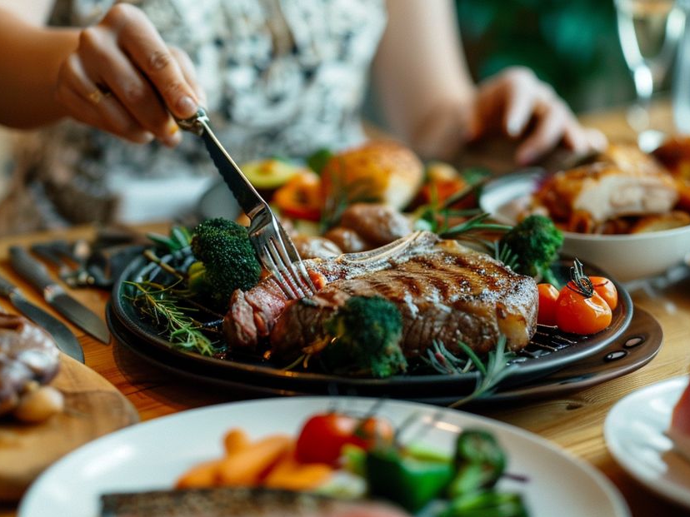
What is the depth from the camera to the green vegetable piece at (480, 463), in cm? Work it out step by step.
Edge pixels: (474, 428), (474, 492)
Real size across the line of sight: about 3.3 cm
Apparent size = 492 - 428 = 64 px
Focal length: about 1520 px
Distance = focal length * real size / apparent size = 1520 * 3.3 / 64 = 78.4 cm
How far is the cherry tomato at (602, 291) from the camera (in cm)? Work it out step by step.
Edge pixels: (589, 276), (617, 305)
Real size across the line of sight: about 2.6 cm
Apparent size = sqrt((617 - 589)^2 + (305 - 276)^2) = 40 px
Distance = focal length * real size / apparent size = 1520 * 2.6 / 40 = 98.8 cm
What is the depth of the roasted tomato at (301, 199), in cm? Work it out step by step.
Edge pixels: (270, 201), (324, 201)
Real size across the line of sight: about 4.5 cm
Apparent size = 324 - 270 = 54 px
Distance = focal length * real size / apparent size = 1520 * 4.5 / 54 = 126.7 cm
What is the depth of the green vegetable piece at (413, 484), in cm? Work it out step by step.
Edge pixels: (365, 457), (448, 481)
Real size across the line of sight: about 4.3 cm
Apparent size = sqrt((448 - 365)^2 + (481 - 457)^2) = 86 px
Distance = focal length * real size / apparent size = 1520 * 4.3 / 86 = 76.0 cm
